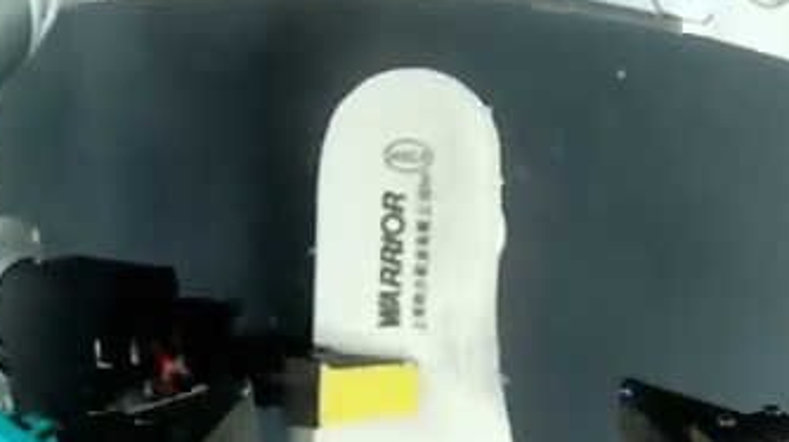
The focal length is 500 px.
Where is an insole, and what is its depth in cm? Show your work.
Position in the image: (407, 325)
Edges: (314, 342), (496, 334)
Apparent size = √((496 - 314)² + (342 - 334)²) = 182 px
True size ≈ 7.0 cm
Depth = focal length × true size / apparent size = 500 × 7.0 / 182 = 19.2 cm
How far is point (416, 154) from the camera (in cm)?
17.8
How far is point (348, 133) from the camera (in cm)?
17.7
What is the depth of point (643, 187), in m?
0.318
